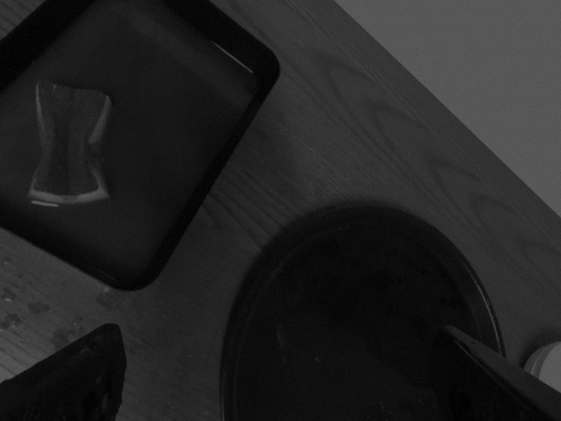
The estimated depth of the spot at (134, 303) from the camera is 12.3 inches.
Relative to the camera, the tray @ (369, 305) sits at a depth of 16.2 inches.
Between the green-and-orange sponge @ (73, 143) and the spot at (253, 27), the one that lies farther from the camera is the spot at (253, 27).
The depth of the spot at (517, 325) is 20.4 inches.
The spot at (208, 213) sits 14.1 inches from the camera.
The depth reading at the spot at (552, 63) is 17.3 inches.
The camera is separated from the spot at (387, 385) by 15.8 inches.
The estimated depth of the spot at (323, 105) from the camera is 17.7 inches.
